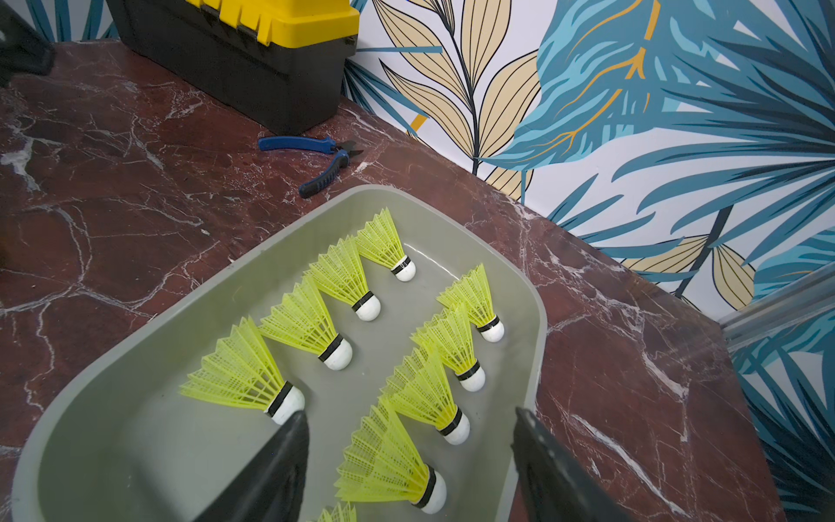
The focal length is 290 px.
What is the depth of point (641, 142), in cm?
46.1
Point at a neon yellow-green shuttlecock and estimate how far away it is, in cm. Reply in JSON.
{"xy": [337, 272], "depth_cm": 28.5}
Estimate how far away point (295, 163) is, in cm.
43.5
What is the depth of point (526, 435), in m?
0.085
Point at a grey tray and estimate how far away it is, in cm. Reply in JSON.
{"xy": [131, 452], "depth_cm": 19.6}
